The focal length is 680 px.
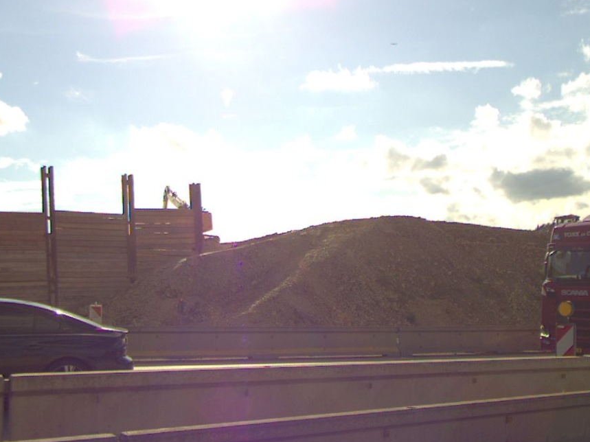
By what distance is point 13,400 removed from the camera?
17.8 feet

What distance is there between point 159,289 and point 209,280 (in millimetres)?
1836

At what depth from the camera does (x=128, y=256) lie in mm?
26126

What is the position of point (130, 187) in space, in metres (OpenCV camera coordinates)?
(-6.50, -1.30, 26.48)

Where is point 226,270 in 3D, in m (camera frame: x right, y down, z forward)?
(-2.44, 1.66, 23.52)

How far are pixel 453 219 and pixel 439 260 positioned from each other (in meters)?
6.76

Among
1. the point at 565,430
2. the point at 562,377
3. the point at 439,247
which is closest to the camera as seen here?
the point at 565,430

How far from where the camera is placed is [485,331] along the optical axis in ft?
66.9

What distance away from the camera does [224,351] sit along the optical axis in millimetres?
16319

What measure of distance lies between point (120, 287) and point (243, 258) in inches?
182

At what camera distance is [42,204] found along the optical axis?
24136 millimetres

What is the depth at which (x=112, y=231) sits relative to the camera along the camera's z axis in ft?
84.0

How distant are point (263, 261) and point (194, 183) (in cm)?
517

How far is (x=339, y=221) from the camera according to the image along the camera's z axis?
30.7m

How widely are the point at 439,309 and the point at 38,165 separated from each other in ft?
51.0

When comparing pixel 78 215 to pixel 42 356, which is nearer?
pixel 42 356

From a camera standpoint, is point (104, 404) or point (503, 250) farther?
point (503, 250)

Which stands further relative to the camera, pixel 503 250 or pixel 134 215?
pixel 503 250

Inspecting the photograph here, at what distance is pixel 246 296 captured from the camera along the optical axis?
72.5 ft

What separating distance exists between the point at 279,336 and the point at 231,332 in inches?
53.6

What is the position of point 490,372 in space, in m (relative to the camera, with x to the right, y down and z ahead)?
(2.34, 1.76, 8.23)

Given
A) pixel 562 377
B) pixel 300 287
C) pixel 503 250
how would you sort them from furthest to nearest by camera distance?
pixel 503 250 → pixel 300 287 → pixel 562 377

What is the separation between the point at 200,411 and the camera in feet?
20.5
